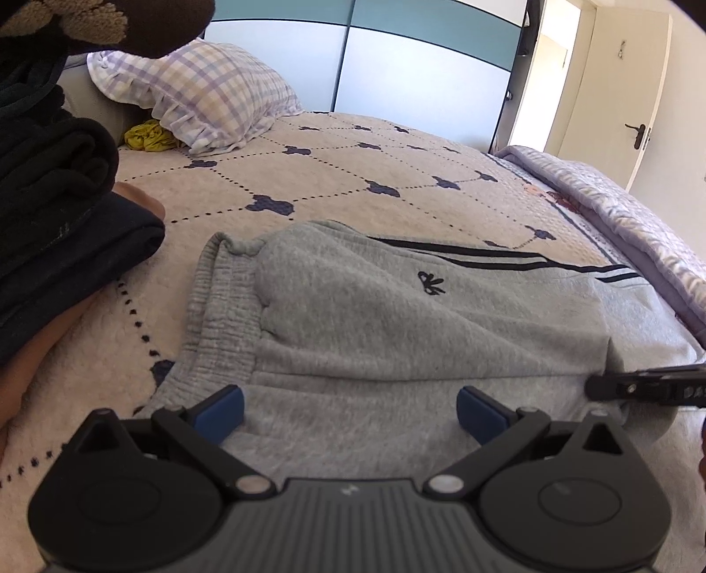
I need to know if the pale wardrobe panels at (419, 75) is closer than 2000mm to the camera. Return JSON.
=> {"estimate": true}
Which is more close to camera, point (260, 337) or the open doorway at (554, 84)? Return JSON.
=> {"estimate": "point (260, 337)"}
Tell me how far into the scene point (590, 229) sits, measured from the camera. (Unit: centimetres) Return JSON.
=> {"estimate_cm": 66.3}
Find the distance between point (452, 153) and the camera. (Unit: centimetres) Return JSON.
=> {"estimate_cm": 92.0}
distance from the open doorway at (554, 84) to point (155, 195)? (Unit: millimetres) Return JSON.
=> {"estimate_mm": 2980}
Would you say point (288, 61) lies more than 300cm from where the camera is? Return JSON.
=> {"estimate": false}
